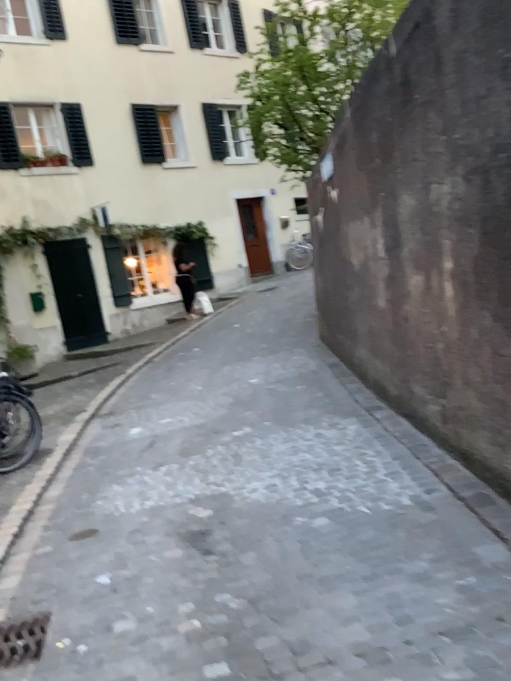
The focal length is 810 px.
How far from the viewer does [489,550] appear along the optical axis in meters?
3.41

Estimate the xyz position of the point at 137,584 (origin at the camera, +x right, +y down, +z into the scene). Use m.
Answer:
(-0.56, 1.16, 3.80)

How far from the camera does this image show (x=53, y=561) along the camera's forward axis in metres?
4.35

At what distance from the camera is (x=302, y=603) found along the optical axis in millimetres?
3276

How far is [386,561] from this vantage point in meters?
3.52

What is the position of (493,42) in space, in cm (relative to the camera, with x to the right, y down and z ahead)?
(103, -129, 359)

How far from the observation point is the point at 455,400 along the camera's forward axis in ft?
15.4

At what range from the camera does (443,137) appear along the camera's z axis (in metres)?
4.50

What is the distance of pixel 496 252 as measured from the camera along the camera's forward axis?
3.81 m

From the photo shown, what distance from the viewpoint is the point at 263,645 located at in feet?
9.81

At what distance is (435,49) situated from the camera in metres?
4.53

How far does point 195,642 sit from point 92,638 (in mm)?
498

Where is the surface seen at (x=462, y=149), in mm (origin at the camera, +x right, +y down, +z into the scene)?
(1041, -963, 4167)
